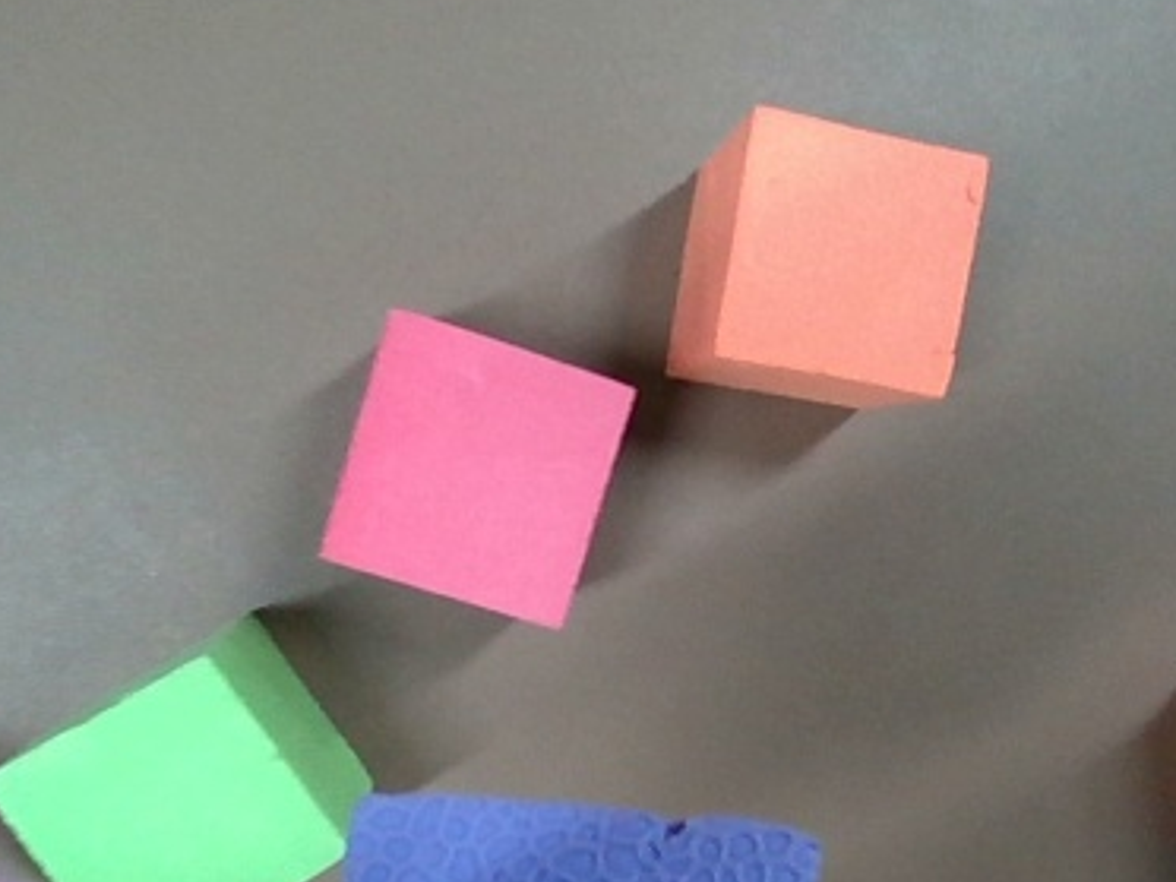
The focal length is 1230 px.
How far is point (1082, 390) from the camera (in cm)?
37.1
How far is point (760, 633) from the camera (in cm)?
36.2
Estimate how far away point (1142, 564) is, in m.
0.380
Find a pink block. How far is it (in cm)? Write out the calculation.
Location: (472, 485)
Edge pixels: (356, 432), (598, 506)
Size in pixels = sqrt((598 - 356)**2 + (506 - 432)**2) = 253 px
True size ~ 5.8 cm
Depth = focal length * true size / size in pixels = 1230 * 5.8 / 253 = 28.2 cm
